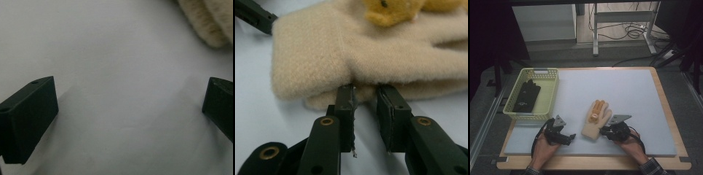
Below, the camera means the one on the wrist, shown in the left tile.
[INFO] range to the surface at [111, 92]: 4.2 inches.
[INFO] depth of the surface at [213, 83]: 3.0 inches.
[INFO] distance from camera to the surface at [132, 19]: 5.2 inches.
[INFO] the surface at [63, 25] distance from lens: 5.1 inches.
